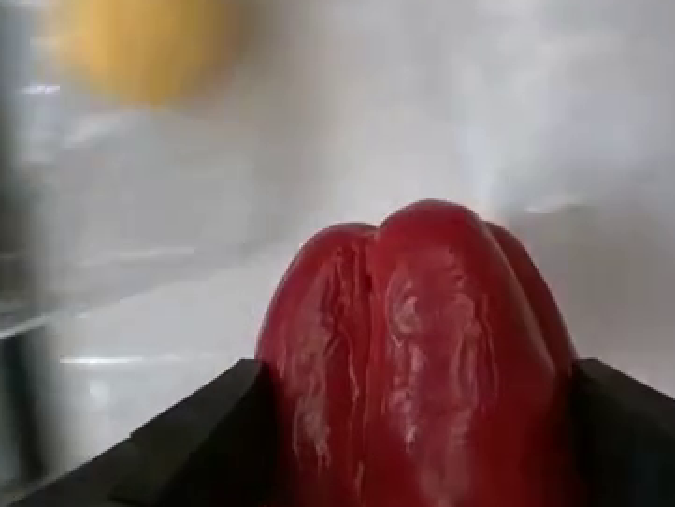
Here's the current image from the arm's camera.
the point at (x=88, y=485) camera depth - 6 cm
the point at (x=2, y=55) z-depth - 32 cm
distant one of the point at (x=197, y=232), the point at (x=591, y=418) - the point at (x=197, y=232)
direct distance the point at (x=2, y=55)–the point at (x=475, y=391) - 32 cm
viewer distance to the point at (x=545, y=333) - 10 cm
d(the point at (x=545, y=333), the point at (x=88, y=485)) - 7 cm
